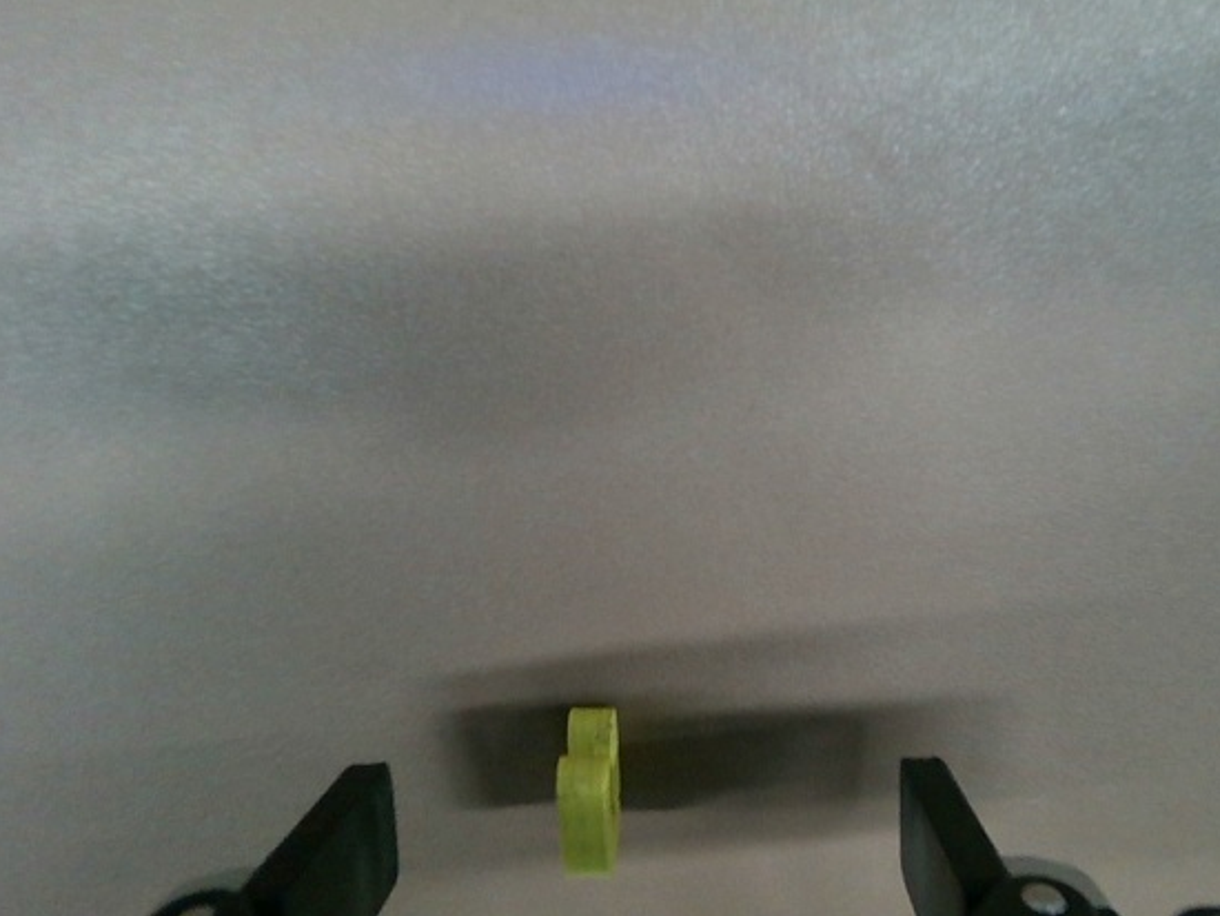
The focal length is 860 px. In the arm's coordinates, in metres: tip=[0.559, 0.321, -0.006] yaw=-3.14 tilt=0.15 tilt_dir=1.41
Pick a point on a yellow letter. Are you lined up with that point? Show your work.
Yellow letter: at (588, 786)
Spot straight below the gripper: (649, 772)
Error right in the image ≈ -0.007 m
Error up in the image ≈ 0.013 m
Image right, in the arm's axes = (cos(yaw), sin(yaw)) = (cos(-3.14), sin(-3.14)) = (-1.000, -0.002)
Image up, in the arm's axes = (-sin(yaw), cos(yaw)) = (0.002, -1.000)
Move = error right · image right + error up · image up = -0.007 · (-1.000, -0.002) + 0.013 · (0.002, -1.000) = (0.007, -0.013) m
New position = tip + move = (0.559, 0.321) + (0.007, -0.013) = (0.566, 0.308) m
Length of the move = √(0.007² + (-0.013)²) = 0.015 m
Lined up (within 0.02 m)? 0.015 < 0.02, so yes
